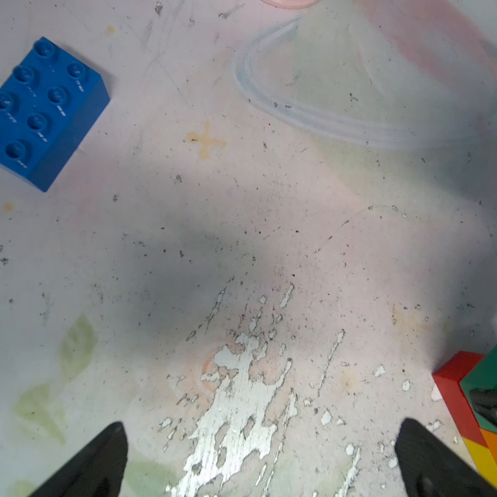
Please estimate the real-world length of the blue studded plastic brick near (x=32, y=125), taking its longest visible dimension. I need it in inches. 2.4 in
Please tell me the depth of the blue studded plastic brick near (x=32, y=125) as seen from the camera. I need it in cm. 13.7 cm
